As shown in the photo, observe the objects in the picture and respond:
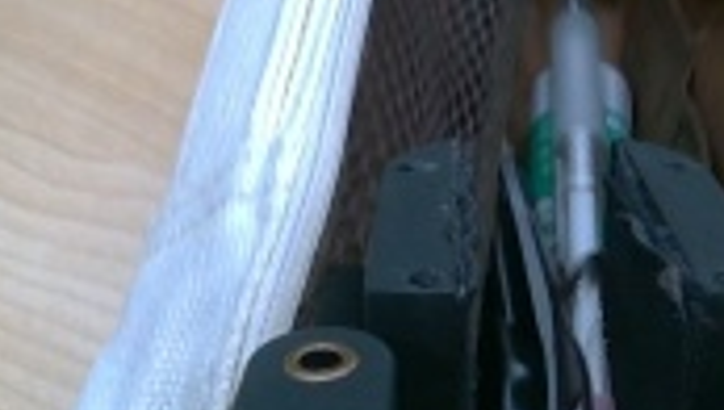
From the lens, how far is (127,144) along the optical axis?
0.817 feet

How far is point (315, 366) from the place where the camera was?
7.1 cm

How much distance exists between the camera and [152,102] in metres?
0.257

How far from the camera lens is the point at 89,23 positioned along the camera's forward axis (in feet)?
0.920

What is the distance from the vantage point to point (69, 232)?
0.233m

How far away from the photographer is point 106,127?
0.253 m
